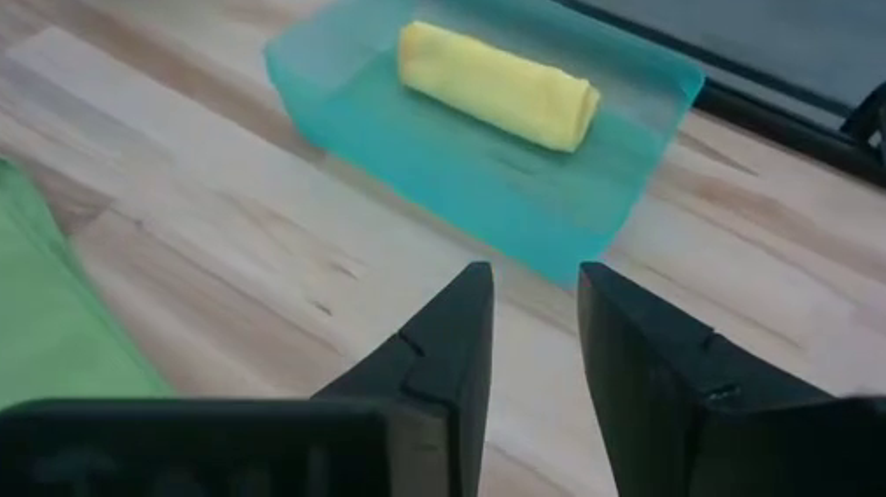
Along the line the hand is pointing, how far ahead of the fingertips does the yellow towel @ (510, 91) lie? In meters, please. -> 0.318
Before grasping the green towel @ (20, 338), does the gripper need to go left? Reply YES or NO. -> YES
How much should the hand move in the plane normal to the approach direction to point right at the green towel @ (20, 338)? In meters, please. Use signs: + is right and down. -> -0.256, 0.126
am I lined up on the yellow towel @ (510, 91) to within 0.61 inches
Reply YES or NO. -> NO
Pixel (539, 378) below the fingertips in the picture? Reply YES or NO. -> YES
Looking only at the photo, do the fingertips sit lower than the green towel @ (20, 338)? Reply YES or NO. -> NO
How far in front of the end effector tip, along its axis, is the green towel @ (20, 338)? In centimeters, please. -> 15.5
